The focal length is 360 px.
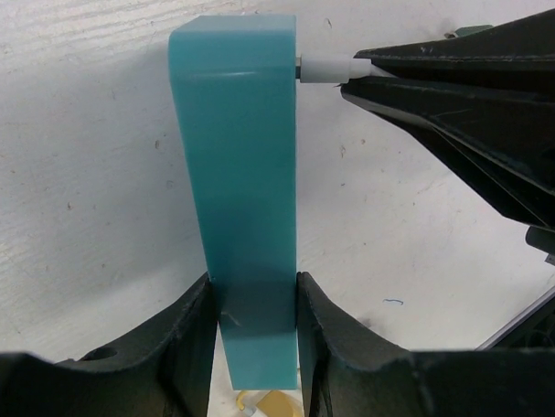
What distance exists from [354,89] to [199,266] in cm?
11.5

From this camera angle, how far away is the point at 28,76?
0.128m

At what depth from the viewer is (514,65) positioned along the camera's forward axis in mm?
82

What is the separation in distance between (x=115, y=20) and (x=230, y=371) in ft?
0.488

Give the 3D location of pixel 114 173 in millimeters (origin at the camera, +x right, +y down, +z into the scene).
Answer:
(-69, -15, 151)

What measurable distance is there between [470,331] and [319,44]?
1.015 feet

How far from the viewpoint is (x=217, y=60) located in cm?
8.7

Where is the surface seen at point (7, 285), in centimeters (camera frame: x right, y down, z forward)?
(-11.2, 3.2, 14.6)

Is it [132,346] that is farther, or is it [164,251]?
[164,251]

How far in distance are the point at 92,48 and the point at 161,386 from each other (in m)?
0.125

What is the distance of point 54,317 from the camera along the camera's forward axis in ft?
0.520

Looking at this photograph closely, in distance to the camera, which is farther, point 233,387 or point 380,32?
point 380,32

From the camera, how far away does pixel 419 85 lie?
10.3 cm

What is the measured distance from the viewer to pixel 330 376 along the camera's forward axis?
0.062 metres

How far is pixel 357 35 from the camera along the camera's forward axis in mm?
184

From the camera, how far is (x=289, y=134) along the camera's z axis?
0.097 meters

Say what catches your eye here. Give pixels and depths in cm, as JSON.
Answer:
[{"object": "socket", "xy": [241, 176], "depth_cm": 10.3}, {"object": "plug", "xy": [325, 68], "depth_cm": 11.4}]

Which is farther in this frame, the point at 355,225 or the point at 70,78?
the point at 355,225
